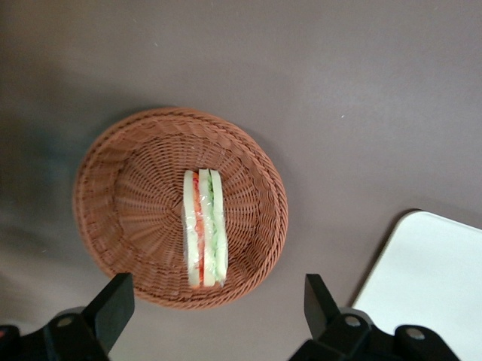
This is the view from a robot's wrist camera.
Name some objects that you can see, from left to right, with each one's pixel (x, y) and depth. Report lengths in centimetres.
- brown wicker basket: [128, 186], 43.0 cm
- wrapped sandwich: [205, 240], 35.3 cm
- white tray: [428, 273], 45.8 cm

